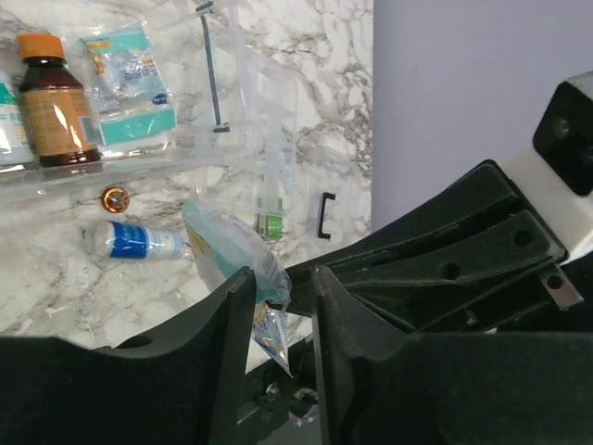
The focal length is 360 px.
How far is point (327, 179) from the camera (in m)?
0.655
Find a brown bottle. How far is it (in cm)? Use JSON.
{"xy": [65, 133], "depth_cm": 28.3}
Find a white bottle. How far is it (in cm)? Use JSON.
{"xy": [15, 150], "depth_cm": 25.9}
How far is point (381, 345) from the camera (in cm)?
7.0
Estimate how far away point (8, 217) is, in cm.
29.6
